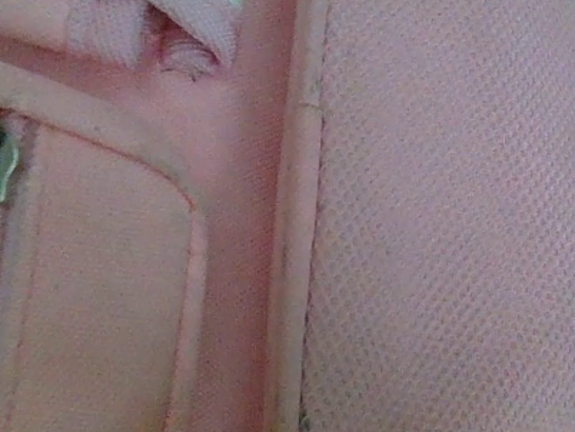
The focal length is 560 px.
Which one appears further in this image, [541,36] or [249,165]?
[541,36]

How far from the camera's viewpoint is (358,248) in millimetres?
104

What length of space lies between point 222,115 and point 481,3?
65mm

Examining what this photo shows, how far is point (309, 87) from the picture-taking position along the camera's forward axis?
0.354ft

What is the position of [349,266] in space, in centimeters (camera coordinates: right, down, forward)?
(1.2, 0.9, 10.3)

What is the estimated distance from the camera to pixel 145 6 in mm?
103

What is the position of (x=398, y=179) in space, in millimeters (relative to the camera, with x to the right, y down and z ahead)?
(22, -7, 110)

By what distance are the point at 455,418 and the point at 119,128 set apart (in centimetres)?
8.2

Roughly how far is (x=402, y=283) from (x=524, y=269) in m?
0.03

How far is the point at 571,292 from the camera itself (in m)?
0.12

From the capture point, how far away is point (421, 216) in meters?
0.11

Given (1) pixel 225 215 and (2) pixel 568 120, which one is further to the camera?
(2) pixel 568 120

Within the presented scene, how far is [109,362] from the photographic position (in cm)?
9.2

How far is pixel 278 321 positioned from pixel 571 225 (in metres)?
0.07

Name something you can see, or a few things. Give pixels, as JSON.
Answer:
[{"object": "pink mesh panel", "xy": [487, 236]}]

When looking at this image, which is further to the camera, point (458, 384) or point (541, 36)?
point (541, 36)

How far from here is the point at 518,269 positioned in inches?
4.52

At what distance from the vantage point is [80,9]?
99 millimetres
